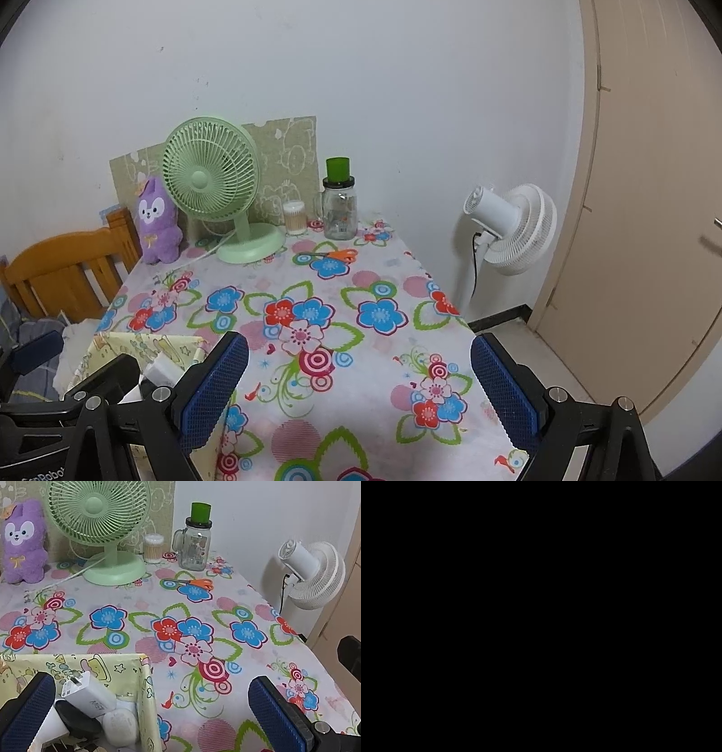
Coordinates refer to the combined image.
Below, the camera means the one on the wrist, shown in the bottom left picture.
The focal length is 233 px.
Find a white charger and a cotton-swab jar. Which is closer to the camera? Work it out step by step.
White charger: at (93, 693), depth ~ 25.9 cm
Cotton-swab jar: at (154, 548), depth ~ 65.4 cm
Compare the depths: 25.9 < 65.4
Closer to the camera: white charger
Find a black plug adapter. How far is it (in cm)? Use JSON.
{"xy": [76, 718], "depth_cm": 25.1}
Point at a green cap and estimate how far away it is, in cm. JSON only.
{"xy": [201, 513], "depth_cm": 55.9}
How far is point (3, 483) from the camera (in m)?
0.486
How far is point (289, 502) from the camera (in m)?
0.734
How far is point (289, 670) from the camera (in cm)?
36.9
